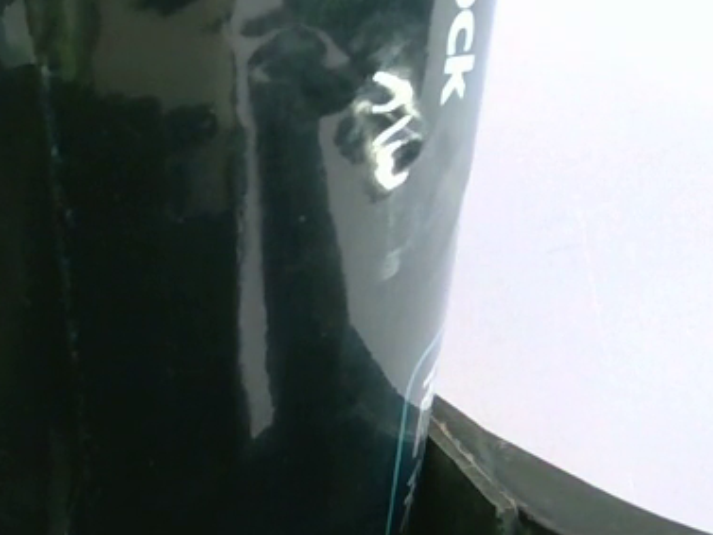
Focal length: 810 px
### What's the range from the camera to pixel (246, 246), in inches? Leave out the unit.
2.5

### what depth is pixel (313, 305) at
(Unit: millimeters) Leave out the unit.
69

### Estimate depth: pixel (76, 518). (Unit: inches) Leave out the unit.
2.9

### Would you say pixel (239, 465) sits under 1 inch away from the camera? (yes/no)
no

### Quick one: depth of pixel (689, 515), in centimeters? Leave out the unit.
66.1

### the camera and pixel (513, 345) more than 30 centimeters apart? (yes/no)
yes

